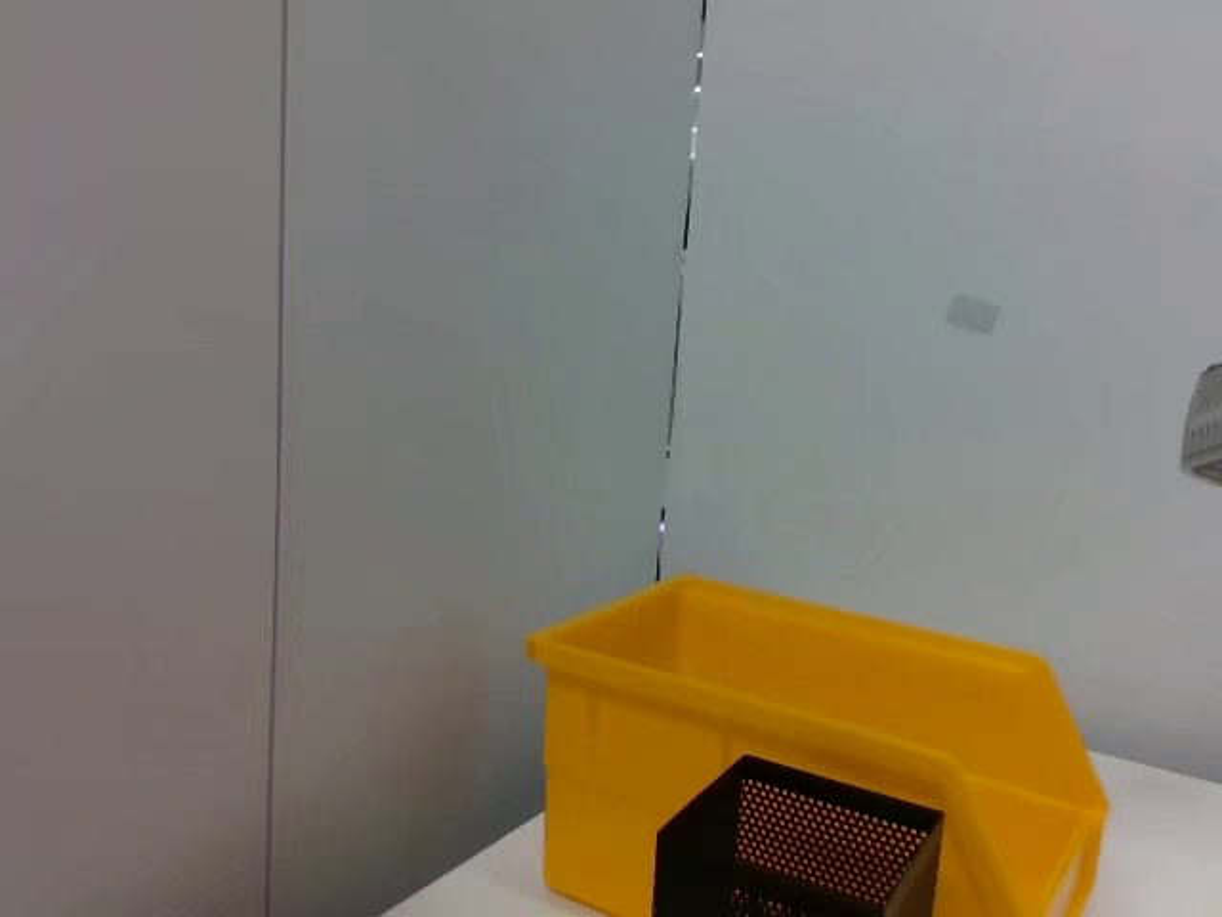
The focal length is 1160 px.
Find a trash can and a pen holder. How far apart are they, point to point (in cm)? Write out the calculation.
Trash can: pixel (802, 744), depth ≈ 42.7 cm
Pen holder: pixel (791, 851), depth ≈ 40.6 cm
Difference across the image ≈ 3.3 cm
Depth difference = 42.7 - 40.6 = 2.1 cm
Total distance = √(difference across the image² + depth difference²) = √(3.3² + 2.1²) = 3.9 cm
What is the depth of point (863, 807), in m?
0.392
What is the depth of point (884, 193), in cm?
75.7
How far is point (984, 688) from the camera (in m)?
0.518
